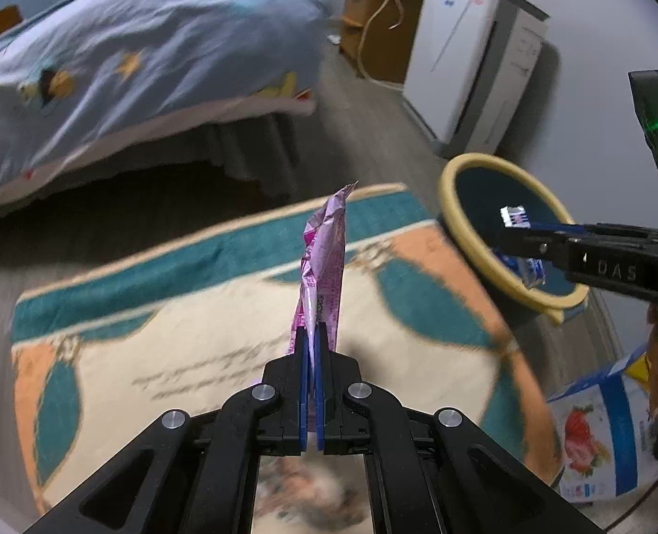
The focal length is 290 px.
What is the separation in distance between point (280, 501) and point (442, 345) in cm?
18.7

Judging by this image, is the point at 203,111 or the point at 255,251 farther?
the point at 203,111

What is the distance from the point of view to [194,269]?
0.25m

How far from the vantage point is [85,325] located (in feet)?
0.66

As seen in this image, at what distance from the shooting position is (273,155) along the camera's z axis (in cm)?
48.0

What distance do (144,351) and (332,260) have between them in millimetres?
189

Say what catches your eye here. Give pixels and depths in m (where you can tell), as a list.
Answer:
- white cabinet (468, 56): 0.561 m
- light-blue cartoon-print duvet (134, 47): 0.246 m
- sachet (514, 217)
- long crinkled pink-and-purple plastic wrapper (324, 263): 0.128 m

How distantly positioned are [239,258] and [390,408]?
0.728ft

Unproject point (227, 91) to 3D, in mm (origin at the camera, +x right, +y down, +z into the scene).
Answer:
(-125, -223, 302)

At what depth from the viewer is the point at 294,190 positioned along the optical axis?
595mm

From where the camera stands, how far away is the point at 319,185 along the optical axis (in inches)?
26.65

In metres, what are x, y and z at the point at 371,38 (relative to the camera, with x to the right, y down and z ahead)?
(0.202, -0.998, 0.969)

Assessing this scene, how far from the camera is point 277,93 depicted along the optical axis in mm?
312

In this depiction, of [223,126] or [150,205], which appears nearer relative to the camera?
[223,126]

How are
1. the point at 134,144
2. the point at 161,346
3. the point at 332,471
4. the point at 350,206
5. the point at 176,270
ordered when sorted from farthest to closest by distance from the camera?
the point at 134,144
the point at 350,206
the point at 176,270
the point at 161,346
the point at 332,471

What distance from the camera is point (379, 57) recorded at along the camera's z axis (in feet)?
3.46

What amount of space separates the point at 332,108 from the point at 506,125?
60.6cm

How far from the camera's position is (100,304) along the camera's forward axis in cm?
20.9
